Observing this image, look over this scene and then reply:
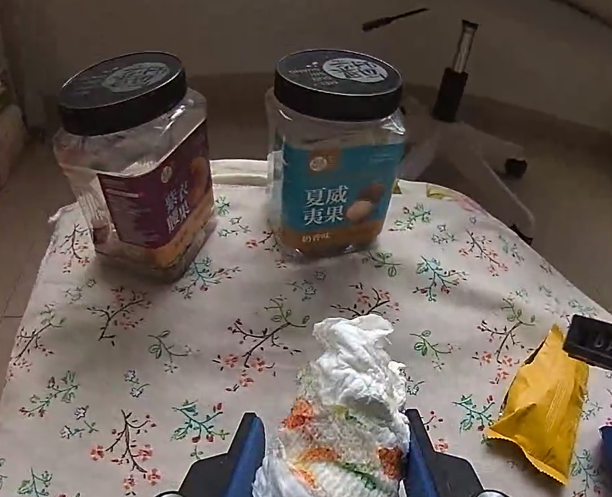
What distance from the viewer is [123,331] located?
0.985 feet

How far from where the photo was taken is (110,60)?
0.276 meters

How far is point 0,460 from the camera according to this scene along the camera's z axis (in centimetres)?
21.4

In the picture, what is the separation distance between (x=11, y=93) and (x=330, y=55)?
1.059 metres

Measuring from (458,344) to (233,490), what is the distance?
0.894 feet

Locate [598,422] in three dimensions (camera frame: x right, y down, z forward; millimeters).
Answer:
(246, 135, 265)

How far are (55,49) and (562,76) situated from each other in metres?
1.557

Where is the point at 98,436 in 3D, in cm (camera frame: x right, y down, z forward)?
(-14.6, 12.2, 24.1)

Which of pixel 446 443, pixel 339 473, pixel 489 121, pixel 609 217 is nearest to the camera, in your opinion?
pixel 339 473

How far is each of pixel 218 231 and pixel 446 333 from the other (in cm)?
22.1

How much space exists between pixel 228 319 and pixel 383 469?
0.235m

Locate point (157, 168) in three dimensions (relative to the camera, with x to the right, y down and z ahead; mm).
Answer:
(-99, -56, 266)

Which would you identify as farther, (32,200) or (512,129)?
(512,129)

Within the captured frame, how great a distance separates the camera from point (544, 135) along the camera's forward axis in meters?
1.255

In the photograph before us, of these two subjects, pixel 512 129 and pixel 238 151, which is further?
pixel 512 129

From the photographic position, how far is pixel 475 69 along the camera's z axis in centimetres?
113.2

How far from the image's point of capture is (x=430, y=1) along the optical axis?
46.1 centimetres

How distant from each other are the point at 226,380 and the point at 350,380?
202mm

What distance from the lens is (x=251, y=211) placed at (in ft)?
1.322

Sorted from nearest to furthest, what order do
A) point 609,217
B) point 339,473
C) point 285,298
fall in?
point 339,473
point 285,298
point 609,217

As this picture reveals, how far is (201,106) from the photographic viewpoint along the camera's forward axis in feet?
0.993

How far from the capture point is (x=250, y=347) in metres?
0.299

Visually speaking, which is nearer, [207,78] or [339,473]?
[339,473]
